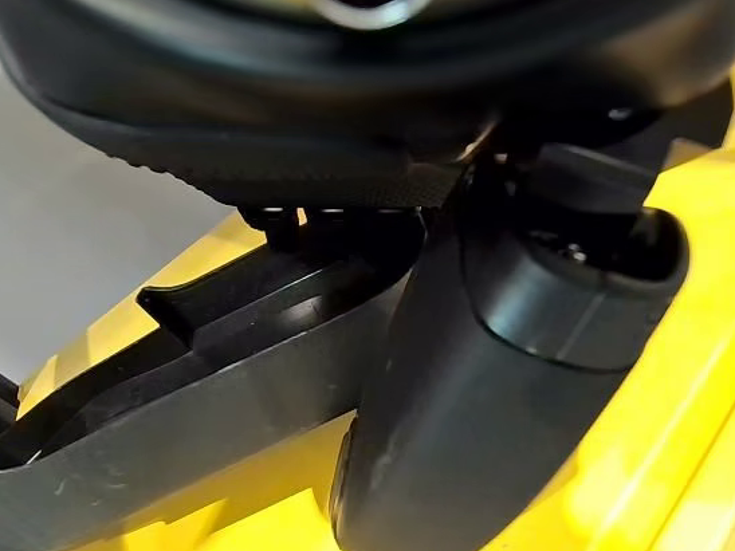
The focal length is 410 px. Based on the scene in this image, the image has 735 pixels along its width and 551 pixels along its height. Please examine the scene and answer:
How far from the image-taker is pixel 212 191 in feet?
0.261

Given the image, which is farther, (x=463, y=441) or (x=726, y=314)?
(x=726, y=314)

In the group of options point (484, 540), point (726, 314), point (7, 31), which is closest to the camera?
point (7, 31)

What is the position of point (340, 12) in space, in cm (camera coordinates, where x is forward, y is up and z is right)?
(4.4, 2.8, -0.3)

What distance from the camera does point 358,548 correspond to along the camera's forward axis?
8.8 centimetres

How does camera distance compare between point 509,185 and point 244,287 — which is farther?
point 244,287

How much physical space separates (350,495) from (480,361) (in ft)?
0.155

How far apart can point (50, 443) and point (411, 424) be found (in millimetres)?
142

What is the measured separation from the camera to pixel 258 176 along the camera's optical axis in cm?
6.8

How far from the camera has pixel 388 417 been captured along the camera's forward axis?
0.075m

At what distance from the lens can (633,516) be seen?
0.379ft

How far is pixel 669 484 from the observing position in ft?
0.382

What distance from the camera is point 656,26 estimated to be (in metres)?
0.044

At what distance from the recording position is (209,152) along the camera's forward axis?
62 mm

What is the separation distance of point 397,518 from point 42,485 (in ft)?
0.406

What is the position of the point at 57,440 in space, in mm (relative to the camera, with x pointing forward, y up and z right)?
(142, -59, -111)

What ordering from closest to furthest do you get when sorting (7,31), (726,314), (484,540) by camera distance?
(7,31) < (484,540) < (726,314)

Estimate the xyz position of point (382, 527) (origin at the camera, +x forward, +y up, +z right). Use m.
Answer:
(0.081, -0.051, 0.003)

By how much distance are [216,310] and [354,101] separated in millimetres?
127

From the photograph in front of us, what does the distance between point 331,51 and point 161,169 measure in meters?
0.035

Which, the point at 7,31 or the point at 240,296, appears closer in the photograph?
the point at 7,31

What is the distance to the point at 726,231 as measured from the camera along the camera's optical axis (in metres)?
0.152
